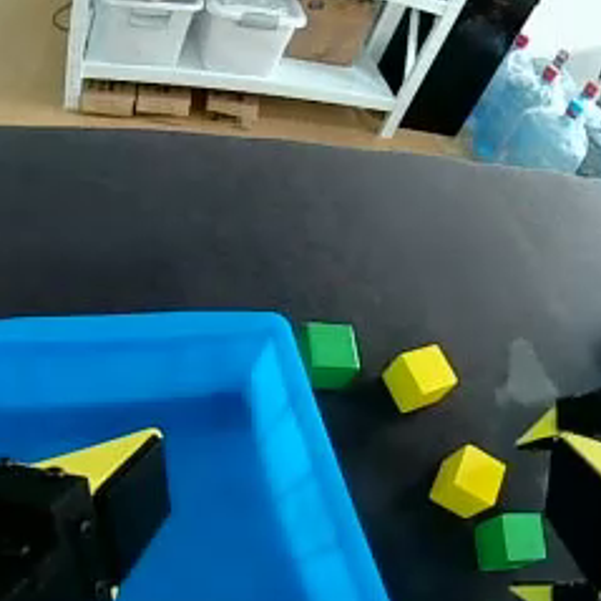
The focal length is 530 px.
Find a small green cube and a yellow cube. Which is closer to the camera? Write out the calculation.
Small green cube: pixel (328, 348), depth ~ 31.0 cm
Yellow cube: pixel (468, 481), depth ~ 27.9 cm
Comparison: 27.9 < 31.0
Closer to the camera: yellow cube
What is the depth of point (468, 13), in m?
1.615
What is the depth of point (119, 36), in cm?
128.4
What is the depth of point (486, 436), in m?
0.340
